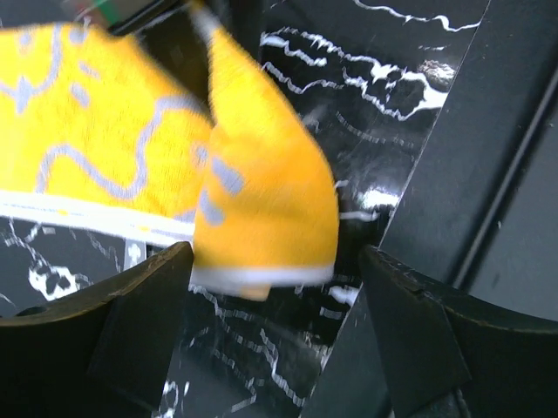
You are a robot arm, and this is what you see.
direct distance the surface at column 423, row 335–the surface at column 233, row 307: 12.0 cm.
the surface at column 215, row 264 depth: 14.4 cm.
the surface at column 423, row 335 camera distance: 8.8 cm.
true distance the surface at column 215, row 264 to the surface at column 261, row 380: 8.1 cm.
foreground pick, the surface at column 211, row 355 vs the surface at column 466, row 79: The surface at column 466, row 79.
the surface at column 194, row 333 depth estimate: 19.4 cm.
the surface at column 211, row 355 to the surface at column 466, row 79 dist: 19.5 cm.
